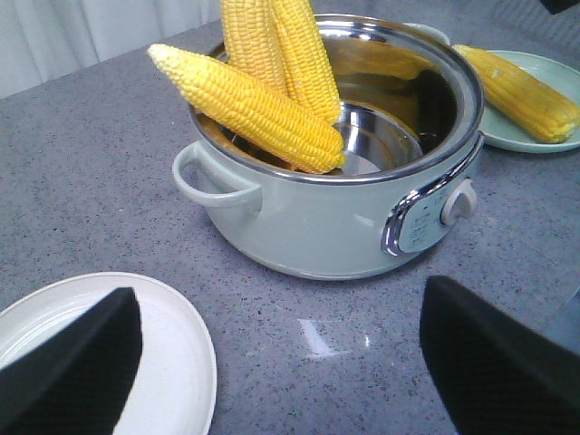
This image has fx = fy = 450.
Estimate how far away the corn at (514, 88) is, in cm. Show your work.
True size ~ 5.0 cm
Opposite edges: (500, 110), (525, 72)
Size in pixels = sqrt((525 - 500)**2 + (110 - 72)**2) = 45 px
Depth = focal length * true size / size in pixels = 450 * 5.0 / 45 = 50.0 cm
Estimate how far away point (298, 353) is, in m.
0.356
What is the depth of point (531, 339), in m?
0.087
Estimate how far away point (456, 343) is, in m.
0.102
